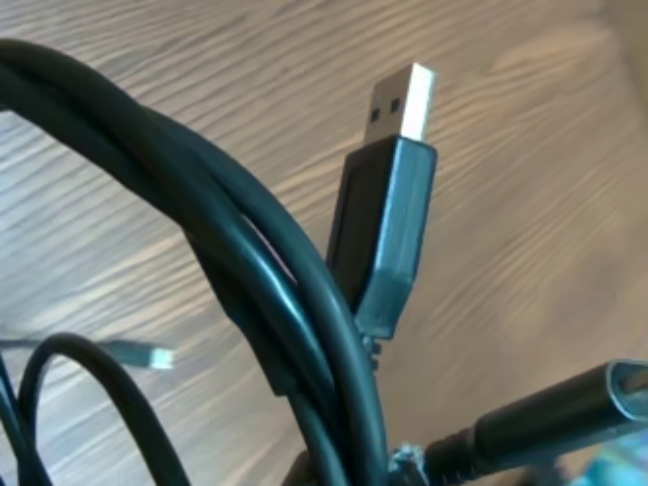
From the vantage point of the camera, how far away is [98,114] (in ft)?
0.27

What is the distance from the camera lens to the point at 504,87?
0.66 meters

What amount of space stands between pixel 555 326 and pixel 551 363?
0.04 m

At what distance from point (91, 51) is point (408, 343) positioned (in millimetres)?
330

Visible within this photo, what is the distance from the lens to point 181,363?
1.425ft

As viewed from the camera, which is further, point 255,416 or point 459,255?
point 459,255

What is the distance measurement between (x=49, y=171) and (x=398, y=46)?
12.74 inches

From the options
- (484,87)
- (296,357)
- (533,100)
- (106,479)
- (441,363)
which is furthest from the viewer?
(533,100)

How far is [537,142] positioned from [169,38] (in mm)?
406

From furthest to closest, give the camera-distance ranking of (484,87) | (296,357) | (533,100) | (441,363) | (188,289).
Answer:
(533,100), (484,87), (441,363), (188,289), (296,357)

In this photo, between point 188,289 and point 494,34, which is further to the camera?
point 494,34

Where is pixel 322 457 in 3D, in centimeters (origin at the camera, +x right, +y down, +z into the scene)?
(0.0, 2.8, 8.1)

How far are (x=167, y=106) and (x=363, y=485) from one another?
1.332 feet

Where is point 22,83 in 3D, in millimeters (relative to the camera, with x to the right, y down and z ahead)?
(-40, -21, 87)

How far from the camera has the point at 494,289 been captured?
0.61 metres

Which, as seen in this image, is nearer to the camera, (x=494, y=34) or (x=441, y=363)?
(x=441, y=363)

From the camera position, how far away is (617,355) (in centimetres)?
72.1

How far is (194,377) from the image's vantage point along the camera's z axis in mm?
438

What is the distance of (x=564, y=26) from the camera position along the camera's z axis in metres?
0.73

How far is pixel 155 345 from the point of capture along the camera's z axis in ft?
1.39

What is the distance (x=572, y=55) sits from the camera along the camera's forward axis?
2.409 ft

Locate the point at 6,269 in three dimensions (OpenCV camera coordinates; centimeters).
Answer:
(-18.5, 1.6, 38.3)

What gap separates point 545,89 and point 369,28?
9.68 inches
